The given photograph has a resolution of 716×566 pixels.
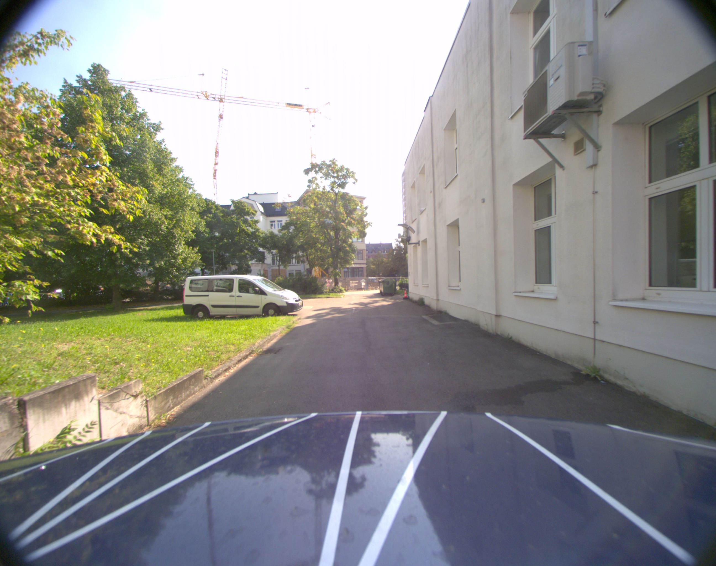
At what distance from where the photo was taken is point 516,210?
16.9 ft

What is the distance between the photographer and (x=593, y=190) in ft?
11.3

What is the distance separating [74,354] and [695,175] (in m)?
9.03

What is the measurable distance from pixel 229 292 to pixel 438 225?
9.48 m

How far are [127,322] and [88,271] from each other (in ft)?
24.2

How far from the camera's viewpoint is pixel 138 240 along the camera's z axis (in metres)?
13.5

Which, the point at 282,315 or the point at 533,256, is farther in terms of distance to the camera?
the point at 282,315

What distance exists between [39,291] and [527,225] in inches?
390

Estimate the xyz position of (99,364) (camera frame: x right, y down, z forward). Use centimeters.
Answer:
(-401, 121, 388)

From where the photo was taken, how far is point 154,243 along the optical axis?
1645cm

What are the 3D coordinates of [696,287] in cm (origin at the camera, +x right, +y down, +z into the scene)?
(377, 1, 281)

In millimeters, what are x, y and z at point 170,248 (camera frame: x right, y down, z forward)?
(-11321, -2217, 15078)

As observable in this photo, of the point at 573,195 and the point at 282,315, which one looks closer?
the point at 573,195

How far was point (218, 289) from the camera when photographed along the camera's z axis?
12.0 m

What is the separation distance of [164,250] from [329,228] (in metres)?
13.5

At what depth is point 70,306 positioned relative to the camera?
21.5 metres

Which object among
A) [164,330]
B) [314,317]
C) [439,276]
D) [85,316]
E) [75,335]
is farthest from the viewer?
[85,316]

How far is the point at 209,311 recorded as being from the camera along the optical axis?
33.9ft

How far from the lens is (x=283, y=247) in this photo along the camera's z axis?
25.4 metres

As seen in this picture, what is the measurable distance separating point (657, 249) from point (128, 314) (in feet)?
65.4

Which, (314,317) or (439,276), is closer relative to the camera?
(439,276)

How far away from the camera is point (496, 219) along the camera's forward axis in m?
5.68

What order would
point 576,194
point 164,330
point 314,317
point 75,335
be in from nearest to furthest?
point 576,194, point 75,335, point 164,330, point 314,317
